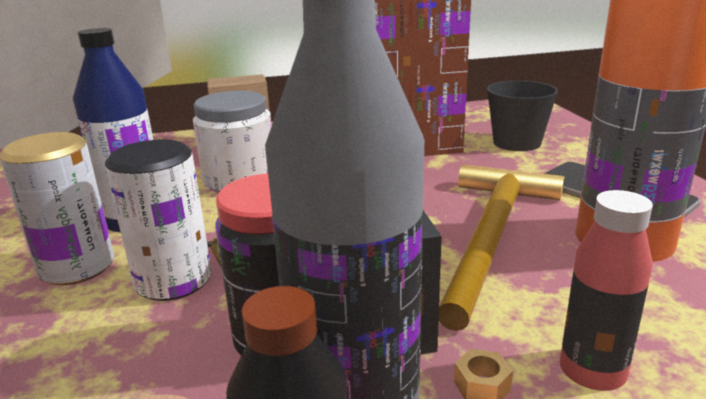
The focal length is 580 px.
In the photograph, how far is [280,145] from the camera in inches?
10.12

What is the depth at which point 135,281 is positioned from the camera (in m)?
0.483

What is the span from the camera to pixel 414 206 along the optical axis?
27.1 centimetres

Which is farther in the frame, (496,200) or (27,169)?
(496,200)

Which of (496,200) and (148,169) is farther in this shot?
(496,200)

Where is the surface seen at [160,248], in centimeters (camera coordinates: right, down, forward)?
(-15.2, 3.8, 46.0)

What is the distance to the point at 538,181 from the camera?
2.045 feet

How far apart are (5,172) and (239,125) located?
9.25 inches

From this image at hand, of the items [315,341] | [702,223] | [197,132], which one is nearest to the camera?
[315,341]

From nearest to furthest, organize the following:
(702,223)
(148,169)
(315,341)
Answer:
1. (315,341)
2. (148,169)
3. (702,223)

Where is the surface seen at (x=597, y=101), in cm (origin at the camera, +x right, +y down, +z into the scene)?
(21.0, -8.4, 49.9)

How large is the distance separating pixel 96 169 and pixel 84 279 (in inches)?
4.63

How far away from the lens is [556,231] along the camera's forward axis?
22.39 inches

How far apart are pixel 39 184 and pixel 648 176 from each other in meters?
0.495

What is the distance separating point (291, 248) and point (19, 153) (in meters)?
0.312

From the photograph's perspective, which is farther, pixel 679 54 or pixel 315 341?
pixel 679 54

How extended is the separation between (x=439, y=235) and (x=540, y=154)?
1.414ft

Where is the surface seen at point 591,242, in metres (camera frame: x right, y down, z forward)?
(0.144, 0.026, 0.351)

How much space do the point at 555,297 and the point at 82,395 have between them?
14.13 inches

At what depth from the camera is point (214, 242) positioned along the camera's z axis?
20.71 inches

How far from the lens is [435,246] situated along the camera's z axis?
377 mm

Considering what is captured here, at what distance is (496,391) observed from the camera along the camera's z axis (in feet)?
1.191

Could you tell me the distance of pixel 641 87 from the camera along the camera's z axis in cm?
45.5
